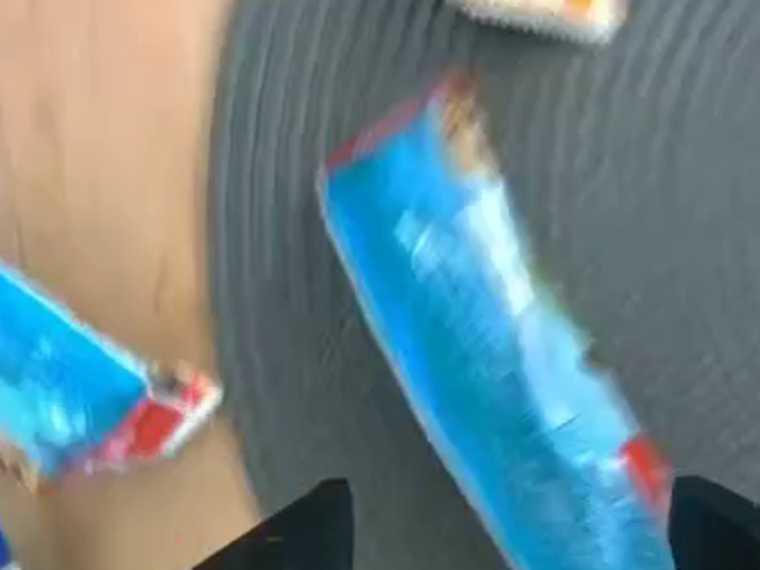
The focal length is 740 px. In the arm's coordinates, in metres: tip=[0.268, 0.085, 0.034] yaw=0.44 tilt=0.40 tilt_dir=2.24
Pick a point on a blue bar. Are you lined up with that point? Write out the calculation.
Blue bar: pixel (519, 478)
Spot straight below the gripper: (531, 497)
Gap right in the image ≈ -0.003 m
Gap up in the image ≈ 0.004 m
Image right, in the arm's axes = (cos(yaw), sin(yaw)) = (cos(0.44), sin(0.44)) = (0.905, 0.426)
Image up, in the arm's axes = (-sin(yaw), cos(yaw)) = (-0.426, 0.905)
Move = gap right × image right + gap up × image up = -0.003 × (0.905, 0.426) + 0.004 × (-0.426, 0.905) = (-0.004, 0.002) m
New position = tip + move = (0.268, 0.085) + (-0.004, 0.002) = (0.264, 0.087) m
Length of the move = √((-0.004)² + 0.002²) = 0.004 m
Lined up (within 0.02 m)? 0.004 < 0.02, so yes
